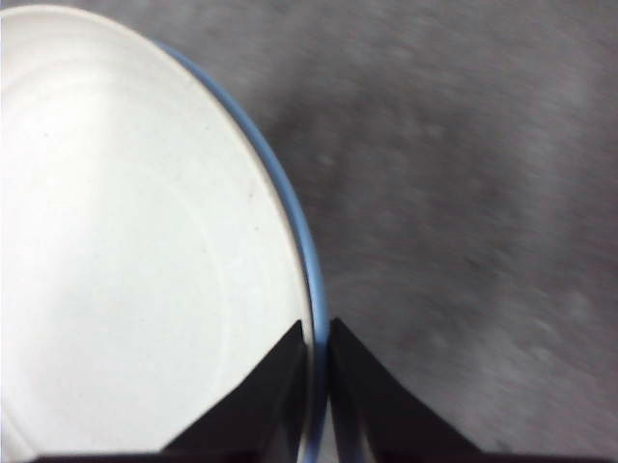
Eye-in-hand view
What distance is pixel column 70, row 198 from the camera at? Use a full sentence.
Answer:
The depth of pixel column 70, row 198 is 16.9 centimetres.
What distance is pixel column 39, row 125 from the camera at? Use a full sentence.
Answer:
The depth of pixel column 39, row 125 is 17.0 centimetres.
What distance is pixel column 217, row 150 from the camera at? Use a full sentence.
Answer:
The depth of pixel column 217, row 150 is 14.4 centimetres.
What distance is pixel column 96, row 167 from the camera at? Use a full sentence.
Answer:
The depth of pixel column 96, row 167 is 16.3 centimetres.
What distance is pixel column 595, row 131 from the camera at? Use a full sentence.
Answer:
The depth of pixel column 595, row 131 is 22.7 centimetres.
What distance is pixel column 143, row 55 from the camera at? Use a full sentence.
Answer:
The depth of pixel column 143, row 55 is 14.5 centimetres.
